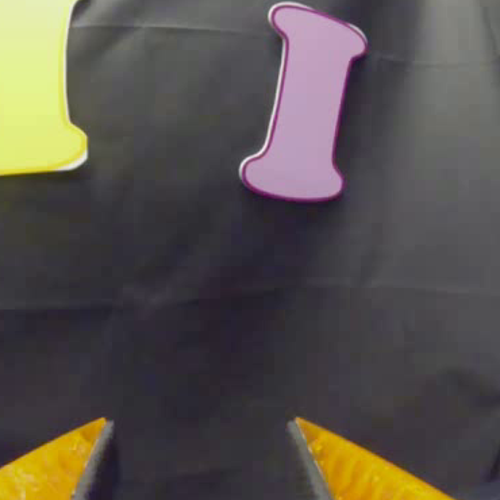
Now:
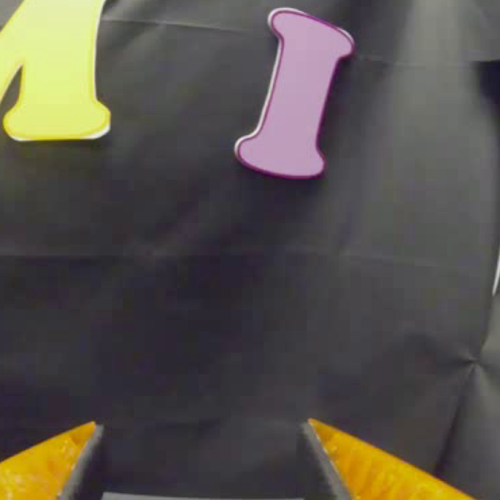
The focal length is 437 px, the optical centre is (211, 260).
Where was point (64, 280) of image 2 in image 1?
[51, 333]
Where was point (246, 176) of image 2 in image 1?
[254, 202]
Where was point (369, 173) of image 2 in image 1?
[393, 191]
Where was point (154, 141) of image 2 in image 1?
[143, 166]
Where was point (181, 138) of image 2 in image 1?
[175, 161]
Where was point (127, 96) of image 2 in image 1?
[107, 115]
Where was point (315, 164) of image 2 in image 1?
[333, 183]
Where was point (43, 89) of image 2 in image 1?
[8, 113]
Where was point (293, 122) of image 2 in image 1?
[305, 135]
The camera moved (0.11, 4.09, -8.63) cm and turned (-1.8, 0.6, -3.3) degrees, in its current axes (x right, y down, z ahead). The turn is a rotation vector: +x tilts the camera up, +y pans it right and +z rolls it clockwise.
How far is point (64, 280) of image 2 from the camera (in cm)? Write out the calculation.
Same point in image 1: (51, 333)
Lens distortion: too large to triangulate
Estimated depth ≈ 57.6 cm
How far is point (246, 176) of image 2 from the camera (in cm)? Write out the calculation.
Same point in image 1: (254, 202)
Lens distortion: too large to triangulate
Estimated depth ≈ 58.0 cm
